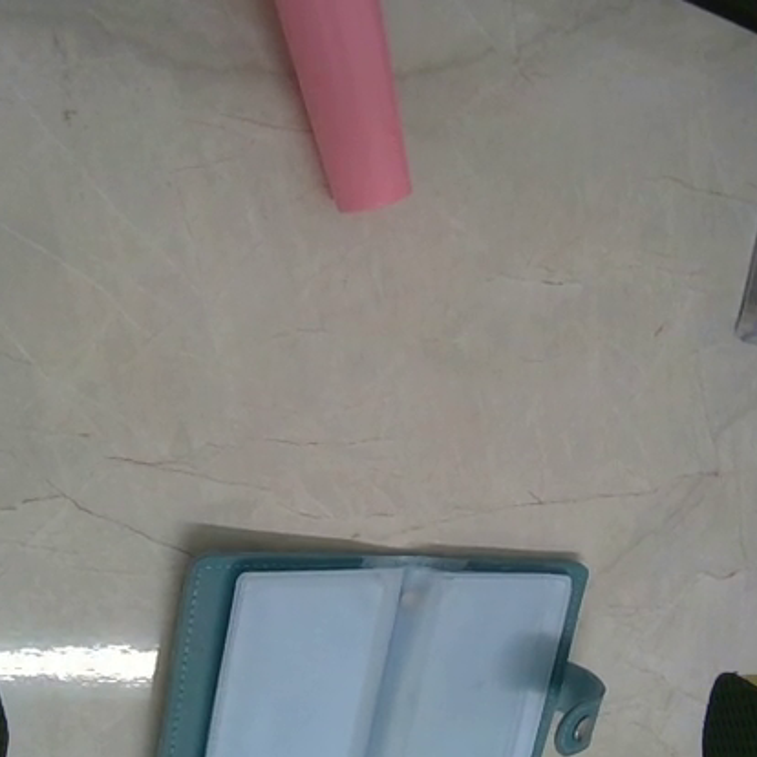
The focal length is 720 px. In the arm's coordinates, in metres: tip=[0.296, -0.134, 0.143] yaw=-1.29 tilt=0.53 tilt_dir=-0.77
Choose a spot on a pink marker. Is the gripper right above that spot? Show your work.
Pink marker: at (335, 37)
Going straight down, the gripper lands at: (146, 488)
Error right in the image: about 0.046 m
Error up in the image: about 0.116 m
Image right, in the arm's axes = (cos(yaw), sin(yaw)) = (cos(-1.29), sin(-1.29)) = (0.277, -0.961)
Image up, in the arm's axes = (-sin(yaw), cos(yaw)) = (0.961, 0.277)
Move = error right * image right + error up * image up = 0.046 * (0.277, -0.961) + 0.116 * (0.961, 0.277) = (0.124, -0.012) m
Goal = tip + move = (0.296, -0.134) + (0.124, -0.012) = (0.420, -0.146) m
Distance to move = sqrt(0.124^2 + (-0.012)^2) = 0.125 m
Lined up (within 0.02 m)? 0.125 >= 0.02, so no
